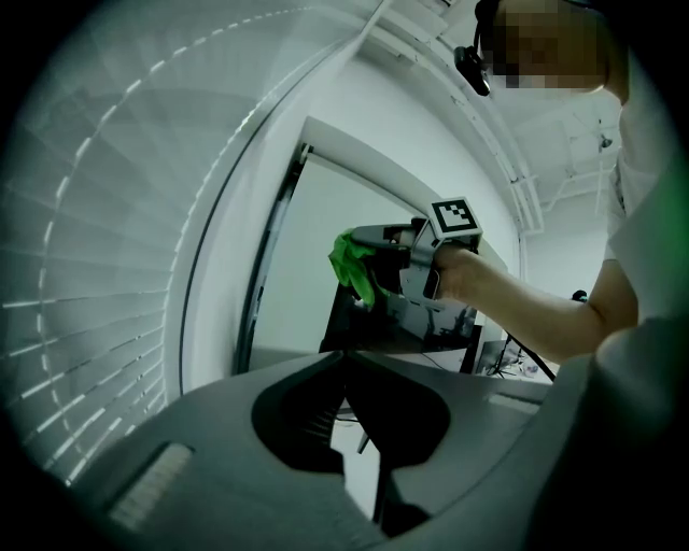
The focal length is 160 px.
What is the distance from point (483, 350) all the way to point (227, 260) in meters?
1.47

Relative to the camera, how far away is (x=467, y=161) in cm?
112.5

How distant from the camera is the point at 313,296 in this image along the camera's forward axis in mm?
626

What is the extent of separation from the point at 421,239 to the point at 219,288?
360 mm

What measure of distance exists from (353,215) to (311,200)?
0.20m

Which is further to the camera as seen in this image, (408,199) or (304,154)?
(408,199)

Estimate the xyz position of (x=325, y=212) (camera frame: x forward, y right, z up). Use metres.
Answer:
(0.665, -0.080, 0.256)

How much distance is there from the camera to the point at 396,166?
2.213 feet

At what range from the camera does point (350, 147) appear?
2.050 ft

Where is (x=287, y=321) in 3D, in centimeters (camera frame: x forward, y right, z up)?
(57.7, -21.2, -18.3)

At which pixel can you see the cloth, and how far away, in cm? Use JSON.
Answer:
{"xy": [351, 266], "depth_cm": 27.5}

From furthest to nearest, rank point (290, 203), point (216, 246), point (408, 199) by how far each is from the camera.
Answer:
point (408, 199) → point (290, 203) → point (216, 246)

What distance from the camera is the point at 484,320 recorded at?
138.4 centimetres

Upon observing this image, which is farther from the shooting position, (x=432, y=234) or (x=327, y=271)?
(x=327, y=271)

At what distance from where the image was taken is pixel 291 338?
0.58 meters

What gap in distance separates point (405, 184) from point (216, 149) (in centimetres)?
85.5

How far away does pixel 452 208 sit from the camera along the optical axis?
0.622ft

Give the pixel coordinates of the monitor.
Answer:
(362, 323)

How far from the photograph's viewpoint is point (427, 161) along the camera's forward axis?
2.551 ft
